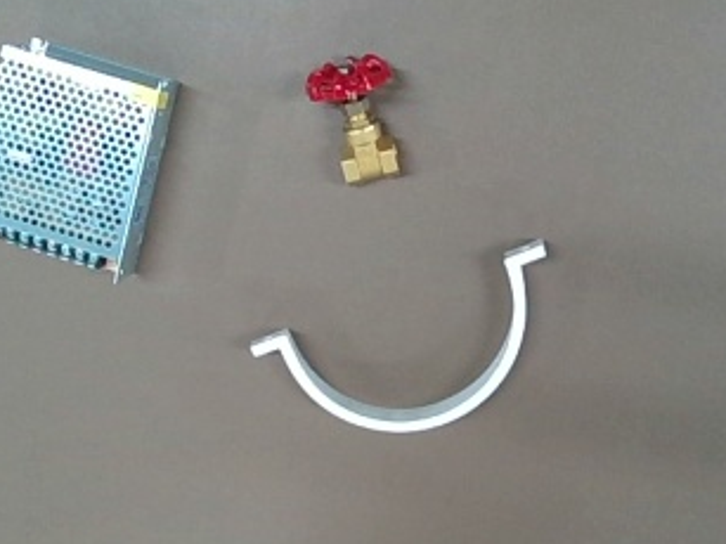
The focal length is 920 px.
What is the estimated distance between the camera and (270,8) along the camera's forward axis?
1.893 ft

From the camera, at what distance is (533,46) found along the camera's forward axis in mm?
566

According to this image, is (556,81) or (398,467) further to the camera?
(398,467)

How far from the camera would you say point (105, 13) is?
58.8 centimetres

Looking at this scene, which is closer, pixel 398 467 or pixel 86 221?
pixel 86 221

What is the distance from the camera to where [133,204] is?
575mm

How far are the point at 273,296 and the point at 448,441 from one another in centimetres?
15.3

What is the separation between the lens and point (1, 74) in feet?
1.85

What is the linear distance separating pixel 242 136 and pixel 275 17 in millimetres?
76

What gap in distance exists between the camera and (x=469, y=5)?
56.5 cm

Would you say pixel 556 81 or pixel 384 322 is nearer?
pixel 556 81

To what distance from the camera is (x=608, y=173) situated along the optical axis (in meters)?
0.57

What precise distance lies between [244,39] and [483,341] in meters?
0.25

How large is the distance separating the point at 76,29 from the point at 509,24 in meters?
0.27

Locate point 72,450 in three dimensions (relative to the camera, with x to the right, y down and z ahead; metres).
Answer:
(-0.204, 0.126, 0.646)

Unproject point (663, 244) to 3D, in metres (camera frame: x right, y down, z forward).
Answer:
(0.192, -0.017, 0.580)

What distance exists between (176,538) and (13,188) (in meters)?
0.27

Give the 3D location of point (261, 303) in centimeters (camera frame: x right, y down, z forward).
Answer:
(-6.7, 2.2, 61.3)

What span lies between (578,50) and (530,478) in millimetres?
282

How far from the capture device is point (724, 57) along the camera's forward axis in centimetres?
55.6

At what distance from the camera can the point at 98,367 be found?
0.63 m
